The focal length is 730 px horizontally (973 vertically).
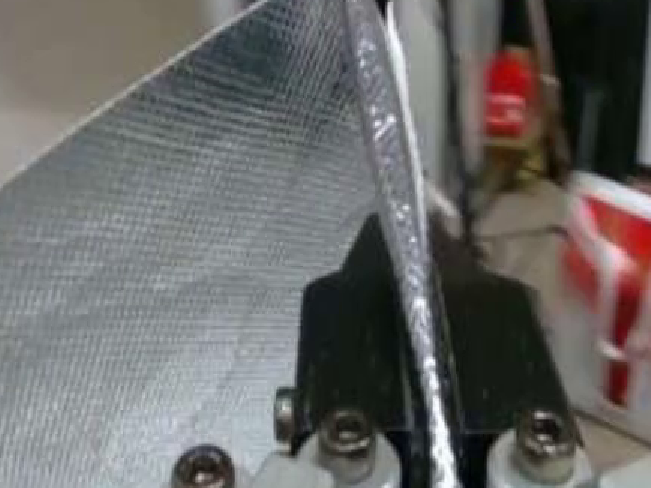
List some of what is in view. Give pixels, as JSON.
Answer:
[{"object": "foil", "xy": [114, 319]}]

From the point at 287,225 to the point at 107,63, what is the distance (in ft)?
2.734

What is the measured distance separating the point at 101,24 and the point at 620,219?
84.5 centimetres

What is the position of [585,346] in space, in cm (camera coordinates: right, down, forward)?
(44.7, 13.2, 124.2)

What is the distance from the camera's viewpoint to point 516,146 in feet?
7.919

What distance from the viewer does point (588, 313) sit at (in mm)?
1229

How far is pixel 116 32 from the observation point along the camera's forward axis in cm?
92.5

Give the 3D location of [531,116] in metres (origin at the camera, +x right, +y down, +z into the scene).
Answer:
(0.704, -0.324, 2.467)

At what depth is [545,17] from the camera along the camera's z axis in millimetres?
2625

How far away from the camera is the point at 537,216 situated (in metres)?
2.219

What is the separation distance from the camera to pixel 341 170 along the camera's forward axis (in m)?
0.165

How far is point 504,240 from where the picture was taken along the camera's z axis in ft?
6.735

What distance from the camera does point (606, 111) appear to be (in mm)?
2619
